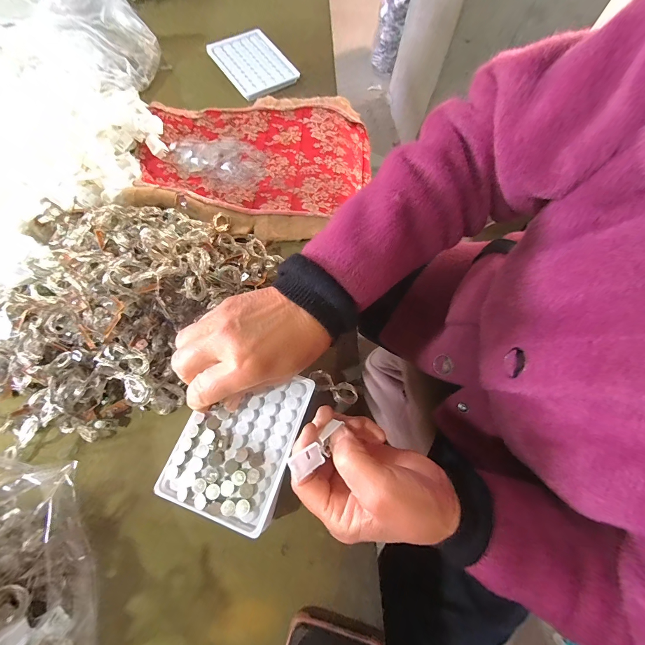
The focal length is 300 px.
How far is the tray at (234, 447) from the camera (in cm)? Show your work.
Opposite edges: (298, 375), (228, 528)
Physical size: about 14.6 cm
Apparent size = sqrt((298 - 228)^2 + (528 - 375)^2) = 168 px
Distance = focal length * physical size / apparent size = 300 * 14.6 / 168 = 26.1 cm
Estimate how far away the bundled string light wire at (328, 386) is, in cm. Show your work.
Opposite edges: (308, 376), (357, 399)
Physical size: about 5.4 cm
Apparent size = sqrt((357 - 308)^2 + (399 - 376)^2) = 54 px
Distance = focal length * physical size / apparent size = 300 * 5.4 / 54 = 30.0 cm
